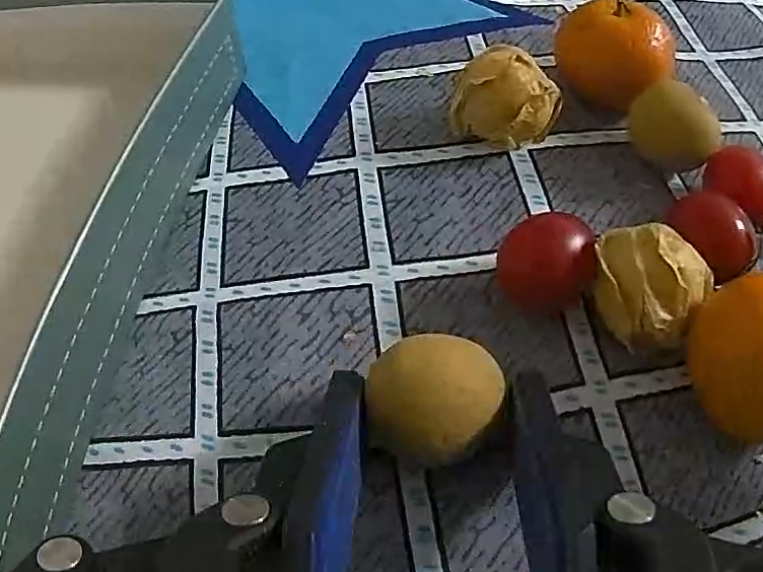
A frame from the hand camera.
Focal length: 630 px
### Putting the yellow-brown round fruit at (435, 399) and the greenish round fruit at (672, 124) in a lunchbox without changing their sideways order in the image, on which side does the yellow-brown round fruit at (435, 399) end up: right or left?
left

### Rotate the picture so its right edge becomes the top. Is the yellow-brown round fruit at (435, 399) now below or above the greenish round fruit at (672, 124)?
below

